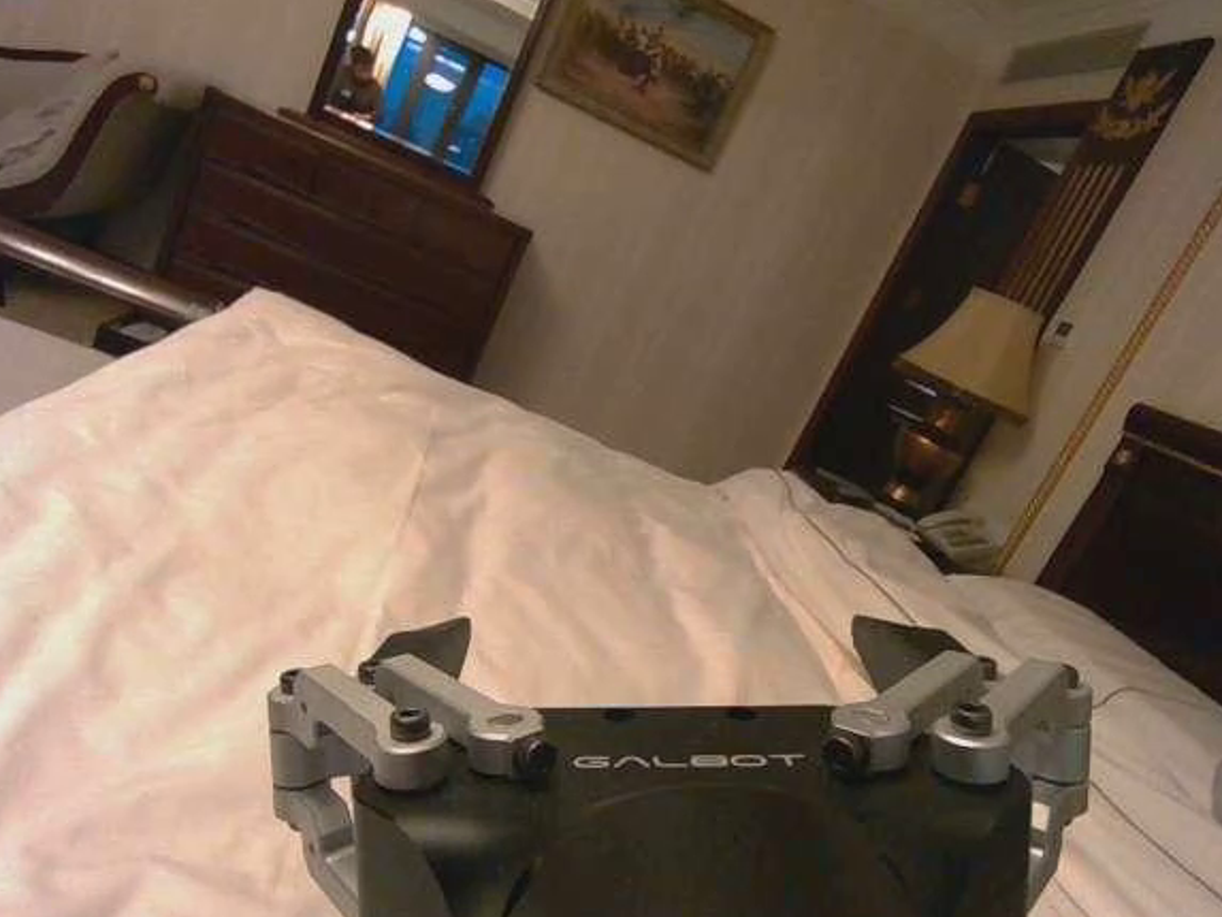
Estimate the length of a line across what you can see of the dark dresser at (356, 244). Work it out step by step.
True span ≈ 110.3 cm
Edges: (182, 181), (503, 297)
Span in the image = √((503 - 182)² + (297 - 181)²) = 341 px
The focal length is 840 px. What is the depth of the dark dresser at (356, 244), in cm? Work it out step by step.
Depth = focal length · true span / span in the image = 840 · 110.3 / 341 = 271.7 cm
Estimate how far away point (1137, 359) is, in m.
2.248
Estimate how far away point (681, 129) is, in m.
3.380
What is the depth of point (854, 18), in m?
3.341
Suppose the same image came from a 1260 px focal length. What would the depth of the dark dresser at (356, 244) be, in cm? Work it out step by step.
Depth = focal length · true span / span in the image = 1260 · 110.3 / 341 = 407.6 cm
